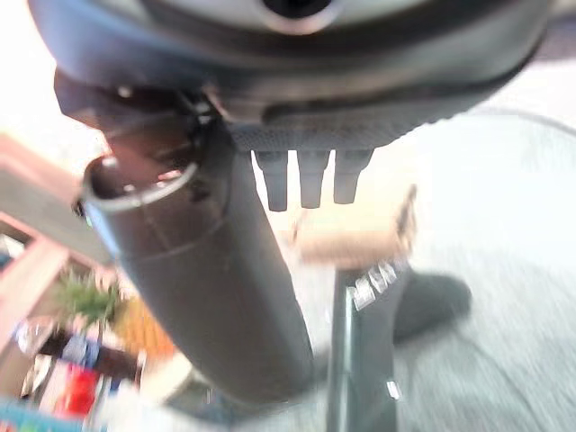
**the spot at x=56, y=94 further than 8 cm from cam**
Nope

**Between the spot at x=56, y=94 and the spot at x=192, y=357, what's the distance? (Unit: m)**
0.078 m

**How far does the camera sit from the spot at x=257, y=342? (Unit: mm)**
90 mm

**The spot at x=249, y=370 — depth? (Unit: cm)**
9.5 cm

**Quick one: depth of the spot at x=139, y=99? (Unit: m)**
0.053 m

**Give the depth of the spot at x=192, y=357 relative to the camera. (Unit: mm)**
88 mm

